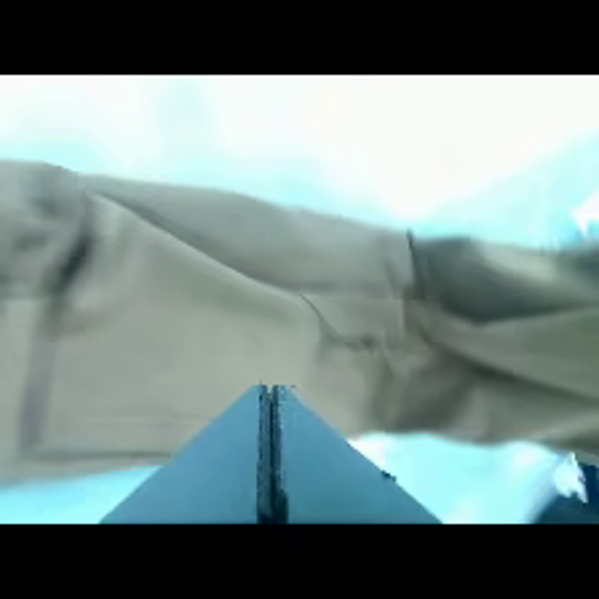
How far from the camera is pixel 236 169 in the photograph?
0.43m

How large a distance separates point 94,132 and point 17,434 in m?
0.17

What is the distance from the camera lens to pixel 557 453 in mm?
713

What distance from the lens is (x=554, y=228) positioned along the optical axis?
673 mm

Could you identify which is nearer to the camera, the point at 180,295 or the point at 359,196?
the point at 180,295

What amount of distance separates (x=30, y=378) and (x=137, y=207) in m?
0.12

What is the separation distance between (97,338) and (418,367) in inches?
11.05

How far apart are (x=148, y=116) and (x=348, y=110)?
0.551 ft

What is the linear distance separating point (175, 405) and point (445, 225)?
29.8 centimetres

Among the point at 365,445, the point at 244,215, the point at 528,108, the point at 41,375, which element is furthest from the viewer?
the point at 528,108

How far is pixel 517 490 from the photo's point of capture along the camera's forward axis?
2.191ft

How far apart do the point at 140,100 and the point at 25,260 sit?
4.62 inches

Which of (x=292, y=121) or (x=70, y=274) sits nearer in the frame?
(x=70, y=274)

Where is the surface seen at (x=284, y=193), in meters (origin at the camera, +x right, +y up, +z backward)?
(0.004, 0.082, -0.456)

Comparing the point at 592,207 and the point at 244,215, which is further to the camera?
the point at 592,207

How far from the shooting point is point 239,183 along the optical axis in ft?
1.42

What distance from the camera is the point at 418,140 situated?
537 millimetres

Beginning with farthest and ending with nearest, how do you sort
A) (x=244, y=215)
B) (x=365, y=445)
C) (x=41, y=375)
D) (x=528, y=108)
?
(x=528, y=108) > (x=365, y=445) > (x=244, y=215) > (x=41, y=375)

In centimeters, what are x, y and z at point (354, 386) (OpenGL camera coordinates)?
(5.9, -6.1, -50.9)

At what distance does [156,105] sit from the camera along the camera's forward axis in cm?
38.9

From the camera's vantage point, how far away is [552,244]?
2.196 ft

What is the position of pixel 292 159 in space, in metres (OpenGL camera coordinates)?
(0.010, 0.108, -0.457)

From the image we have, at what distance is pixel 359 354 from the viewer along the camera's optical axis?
1.669ft
